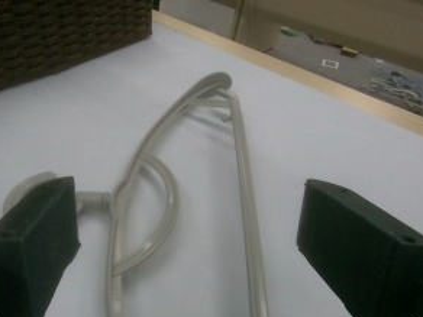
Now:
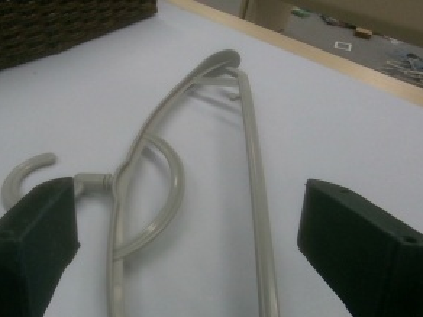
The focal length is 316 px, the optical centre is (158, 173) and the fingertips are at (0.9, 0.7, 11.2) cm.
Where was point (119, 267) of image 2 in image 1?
[118, 283]
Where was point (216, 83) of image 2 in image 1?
[209, 104]
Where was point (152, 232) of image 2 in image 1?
[149, 248]
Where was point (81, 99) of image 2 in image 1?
[79, 119]
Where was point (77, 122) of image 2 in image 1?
[75, 141]
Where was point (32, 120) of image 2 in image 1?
[32, 139]
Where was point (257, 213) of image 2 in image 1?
[248, 229]
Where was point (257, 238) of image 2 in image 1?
[248, 252]
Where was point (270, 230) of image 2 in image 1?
[260, 245]
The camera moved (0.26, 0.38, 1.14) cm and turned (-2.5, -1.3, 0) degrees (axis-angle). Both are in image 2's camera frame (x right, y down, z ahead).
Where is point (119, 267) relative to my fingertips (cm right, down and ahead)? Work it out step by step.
Match in image 1: (118, 283)
Lens distortion: small
Without the rotation = (118, 283) rotated by (2.5, 1.3, 0) degrees = (126, 268)
Disparity in x = 126 - 119 = 7 px, too small to triangulate
Depth by eye ~ 19.2 cm
Right of the camera = (x - centre x) * depth / focal length = (119 - 158) * 19.2 / 316 = -2.4 cm
Down from the camera = (y - centre y) * depth / focal length = (267 - 173) * 19.2 / 316 = 5.7 cm
Offset = (right, down, depth) - fingertips = (-2.4, 5.7, 19.2) - (0.9, 0.7, 11.2) = (-3.3, 5.0, 8.0) cm
Between the fingers? no
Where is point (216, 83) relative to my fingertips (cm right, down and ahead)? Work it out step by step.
Match in image 1: (209, 104)
Lens distortion: small
Without the rotation = (209, 104) rotated by (2.5, 1.3, 0) degrees = (217, 89)
Disparity in y = 89 - 83 = 6 px, too small to triangulate
Depth by eye ~ 31.5 cm
Right of the camera = (x - centre x) * depth / focal length = (216 - 158) * 31.5 / 316 = 5.8 cm
Down from the camera = (y - centre y) * depth / focal length = (83 - 173) * 31.5 / 316 = -9.0 cm
Offset = (right, down, depth) - fingertips = (5.8, -9.0, 31.5) - (0.9, 0.7, 11.2) = (4.9, -9.7, 20.3) cm
Between the fingers? no
